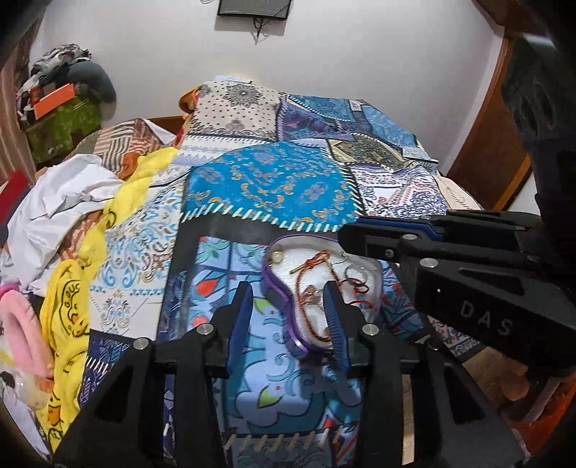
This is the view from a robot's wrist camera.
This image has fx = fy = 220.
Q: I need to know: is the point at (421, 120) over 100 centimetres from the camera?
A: yep
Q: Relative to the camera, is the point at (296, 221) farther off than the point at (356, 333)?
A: yep
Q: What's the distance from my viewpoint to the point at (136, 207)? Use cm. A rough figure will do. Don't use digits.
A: twenty-eight centimetres
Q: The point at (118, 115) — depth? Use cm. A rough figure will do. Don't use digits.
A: one hundred four centimetres
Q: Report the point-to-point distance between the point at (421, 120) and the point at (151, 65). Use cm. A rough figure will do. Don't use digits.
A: two hundred seven centimetres
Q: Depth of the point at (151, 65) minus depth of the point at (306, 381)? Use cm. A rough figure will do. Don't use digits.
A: seventy-five centimetres
